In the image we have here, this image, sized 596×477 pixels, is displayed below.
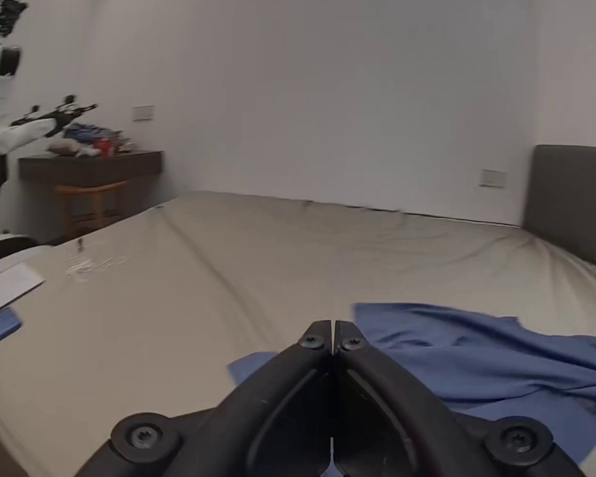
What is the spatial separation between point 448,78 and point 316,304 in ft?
4.311

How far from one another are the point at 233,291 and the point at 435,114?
49.93 inches

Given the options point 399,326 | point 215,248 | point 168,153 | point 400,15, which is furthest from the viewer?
point 168,153

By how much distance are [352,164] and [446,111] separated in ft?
1.894

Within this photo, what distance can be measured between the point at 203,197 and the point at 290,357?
1.446m

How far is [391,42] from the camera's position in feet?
3.611

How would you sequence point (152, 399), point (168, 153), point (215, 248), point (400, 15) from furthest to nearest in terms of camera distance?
1. point (168, 153)
2. point (400, 15)
3. point (215, 248)
4. point (152, 399)

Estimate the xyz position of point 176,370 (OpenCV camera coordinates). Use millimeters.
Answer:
(-190, 205, 372)

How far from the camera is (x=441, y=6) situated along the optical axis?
0.954 meters

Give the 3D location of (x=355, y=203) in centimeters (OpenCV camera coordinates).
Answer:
(30.4, -18.5, 142.0)

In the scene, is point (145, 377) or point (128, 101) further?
point (128, 101)

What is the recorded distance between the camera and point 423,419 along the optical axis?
0.175 feet

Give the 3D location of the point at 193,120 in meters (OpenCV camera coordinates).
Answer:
(-0.640, -0.675, 1.452)

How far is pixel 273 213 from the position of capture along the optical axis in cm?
122.1

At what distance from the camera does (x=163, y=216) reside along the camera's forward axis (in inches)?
42.24

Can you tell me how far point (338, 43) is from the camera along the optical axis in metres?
1.160

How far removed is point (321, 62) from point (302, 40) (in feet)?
0.554

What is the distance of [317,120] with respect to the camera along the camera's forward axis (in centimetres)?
131.9

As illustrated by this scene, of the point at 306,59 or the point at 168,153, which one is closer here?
the point at 306,59

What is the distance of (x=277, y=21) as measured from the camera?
3.850ft

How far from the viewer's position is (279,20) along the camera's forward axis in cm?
117.0

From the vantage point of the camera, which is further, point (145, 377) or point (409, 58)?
point (409, 58)

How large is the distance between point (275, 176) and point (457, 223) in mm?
1003
